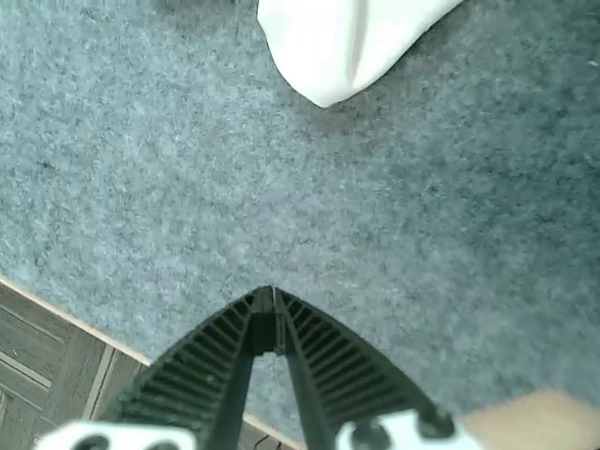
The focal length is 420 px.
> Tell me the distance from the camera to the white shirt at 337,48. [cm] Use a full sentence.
The distance from the camera to the white shirt at 337,48 is 15.9 cm.
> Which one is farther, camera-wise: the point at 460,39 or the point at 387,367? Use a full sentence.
From the camera's viewpoint, the farther of the point at 460,39 and the point at 387,367 is the point at 460,39.
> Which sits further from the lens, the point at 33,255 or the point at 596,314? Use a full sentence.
When the point at 596,314 and the point at 33,255 are compared by camera distance, the farther is the point at 33,255.
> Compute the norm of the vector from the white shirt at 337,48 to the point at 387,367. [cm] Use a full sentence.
Measured in 3D, the distance from the white shirt at 337,48 to the point at 387,367 is 11.9 cm.
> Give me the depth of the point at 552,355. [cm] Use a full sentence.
The range from the camera to the point at 552,355 is 18.6 cm.
